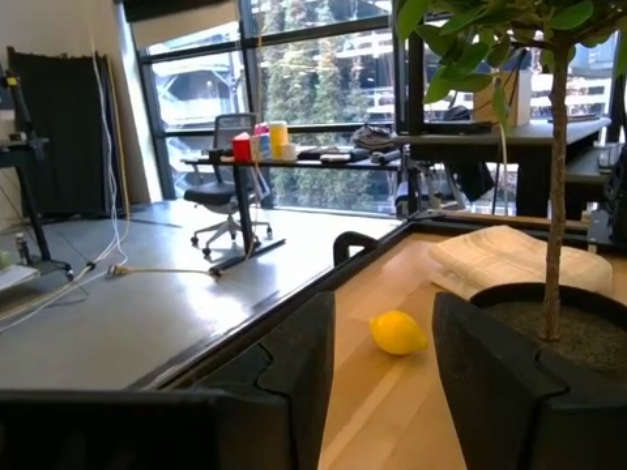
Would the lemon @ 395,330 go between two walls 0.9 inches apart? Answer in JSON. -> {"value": false}
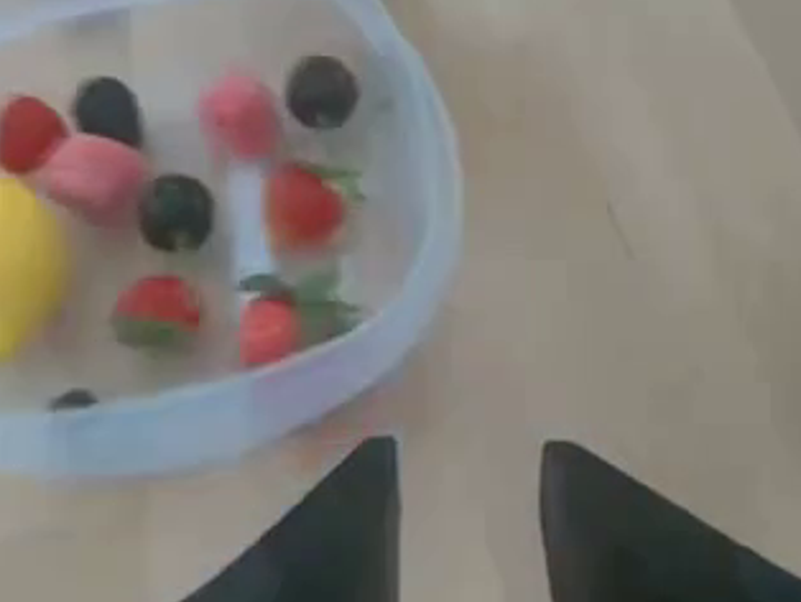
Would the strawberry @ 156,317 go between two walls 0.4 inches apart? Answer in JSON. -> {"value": false}
